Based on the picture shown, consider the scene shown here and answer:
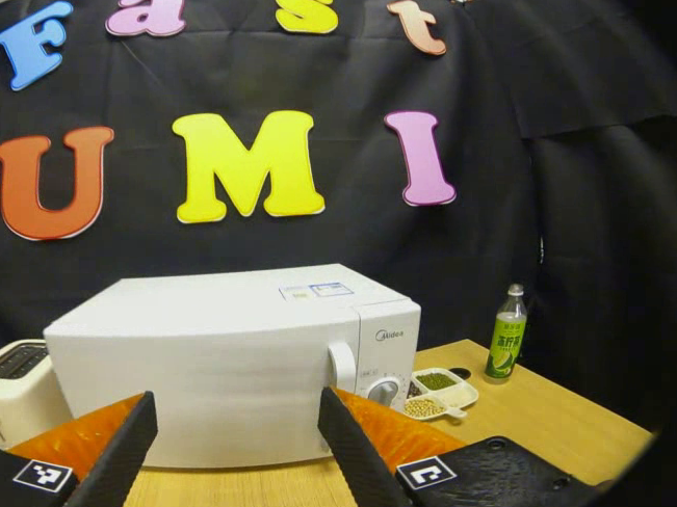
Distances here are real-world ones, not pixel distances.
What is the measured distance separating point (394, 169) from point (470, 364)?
0.529 metres

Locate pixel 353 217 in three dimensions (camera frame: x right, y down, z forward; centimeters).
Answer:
(3.6, -9.3, 77.0)

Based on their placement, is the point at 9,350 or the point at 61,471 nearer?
the point at 61,471

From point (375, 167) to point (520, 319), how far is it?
49.8cm

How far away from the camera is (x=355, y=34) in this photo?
0.768 metres

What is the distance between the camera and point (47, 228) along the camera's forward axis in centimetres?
51.2

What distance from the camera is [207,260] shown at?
0.680 metres

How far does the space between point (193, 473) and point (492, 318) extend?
2.700 ft

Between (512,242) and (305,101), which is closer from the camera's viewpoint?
(305,101)

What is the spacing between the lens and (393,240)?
2.584 ft

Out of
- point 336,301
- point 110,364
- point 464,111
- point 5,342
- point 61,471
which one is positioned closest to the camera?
point 61,471

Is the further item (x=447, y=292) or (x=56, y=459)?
(x=447, y=292)

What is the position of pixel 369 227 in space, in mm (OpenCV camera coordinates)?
(75, -69, 776)

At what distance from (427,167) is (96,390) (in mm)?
844

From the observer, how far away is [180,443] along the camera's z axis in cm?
28.6

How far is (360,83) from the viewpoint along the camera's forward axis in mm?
767

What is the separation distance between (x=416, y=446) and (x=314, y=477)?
1.107 feet

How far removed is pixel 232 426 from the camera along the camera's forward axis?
0.300 metres

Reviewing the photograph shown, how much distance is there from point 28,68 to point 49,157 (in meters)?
0.340

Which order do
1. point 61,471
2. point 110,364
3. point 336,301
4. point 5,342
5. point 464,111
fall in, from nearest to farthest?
1. point 61,471
2. point 110,364
3. point 336,301
4. point 5,342
5. point 464,111

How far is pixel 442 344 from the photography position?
32.15 inches

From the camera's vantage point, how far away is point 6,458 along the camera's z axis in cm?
3.8

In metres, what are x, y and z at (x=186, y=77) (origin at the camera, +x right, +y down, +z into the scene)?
(-0.330, -0.491, 0.634)
